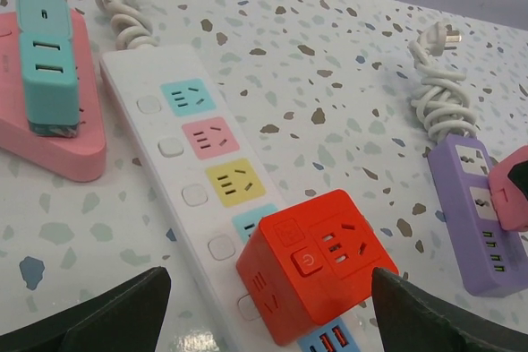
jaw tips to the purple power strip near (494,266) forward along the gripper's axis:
7.8 centimetres
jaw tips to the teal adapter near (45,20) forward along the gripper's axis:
14.8 centimetres
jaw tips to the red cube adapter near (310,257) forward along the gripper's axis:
1.7 centimetres
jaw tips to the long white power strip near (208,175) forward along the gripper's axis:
10.5 centimetres
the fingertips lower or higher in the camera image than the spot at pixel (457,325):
higher
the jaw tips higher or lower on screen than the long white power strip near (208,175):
lower
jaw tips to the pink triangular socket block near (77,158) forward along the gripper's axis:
9.9 centimetres
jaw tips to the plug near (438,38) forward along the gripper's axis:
30.3 centimetres
